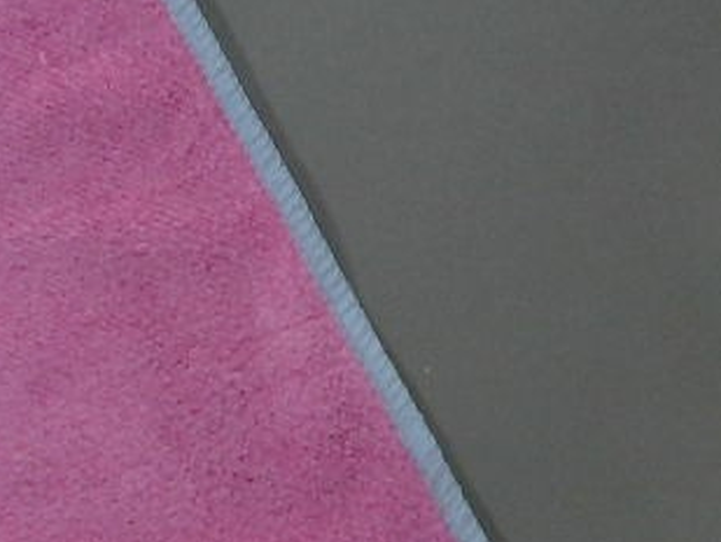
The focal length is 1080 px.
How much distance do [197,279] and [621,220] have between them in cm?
9.1

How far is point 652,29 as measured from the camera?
0.21 m

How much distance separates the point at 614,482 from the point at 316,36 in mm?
110

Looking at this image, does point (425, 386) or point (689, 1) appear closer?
point (689, 1)

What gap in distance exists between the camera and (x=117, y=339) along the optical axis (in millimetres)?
242

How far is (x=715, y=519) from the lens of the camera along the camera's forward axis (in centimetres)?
22.3

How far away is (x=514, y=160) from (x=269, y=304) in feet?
0.20

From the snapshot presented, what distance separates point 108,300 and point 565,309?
0.328 feet

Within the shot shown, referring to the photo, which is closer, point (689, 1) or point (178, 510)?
point (689, 1)

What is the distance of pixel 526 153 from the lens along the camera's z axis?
8.70 inches

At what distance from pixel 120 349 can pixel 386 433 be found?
0.06 meters

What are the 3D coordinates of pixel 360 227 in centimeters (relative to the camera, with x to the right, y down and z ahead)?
(0.0, -0.9, 23.0)

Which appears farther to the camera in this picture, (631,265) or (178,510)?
(178,510)

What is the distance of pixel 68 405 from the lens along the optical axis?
0.804 ft

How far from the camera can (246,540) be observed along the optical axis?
0.24 meters

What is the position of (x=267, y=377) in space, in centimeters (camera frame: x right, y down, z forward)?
(-2.0, 2.3, 23.6)

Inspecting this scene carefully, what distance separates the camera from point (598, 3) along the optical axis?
0.21m

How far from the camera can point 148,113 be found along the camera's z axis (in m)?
0.23

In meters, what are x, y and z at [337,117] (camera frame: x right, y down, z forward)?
(-0.005, -0.033, 0.228)

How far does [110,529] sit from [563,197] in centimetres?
12.5

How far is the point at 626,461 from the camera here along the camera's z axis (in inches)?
8.85
